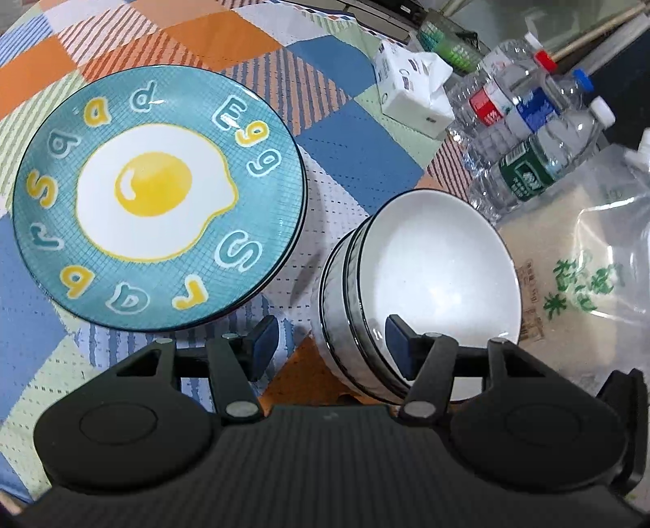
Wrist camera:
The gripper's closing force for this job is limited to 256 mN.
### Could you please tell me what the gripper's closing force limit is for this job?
The closing force limit is 256 mN.

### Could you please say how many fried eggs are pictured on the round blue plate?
One fried egg

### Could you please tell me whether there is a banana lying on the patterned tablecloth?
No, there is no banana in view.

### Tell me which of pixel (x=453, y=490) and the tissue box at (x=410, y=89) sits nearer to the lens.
Pixel (x=453, y=490) is nearer the lens.

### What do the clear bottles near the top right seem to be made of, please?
Clear plastic

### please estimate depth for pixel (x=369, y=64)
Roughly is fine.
Its depth is about 40 cm.

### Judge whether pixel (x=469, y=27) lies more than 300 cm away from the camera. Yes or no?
no

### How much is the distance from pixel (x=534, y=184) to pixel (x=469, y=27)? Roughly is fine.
Close to 185 cm.

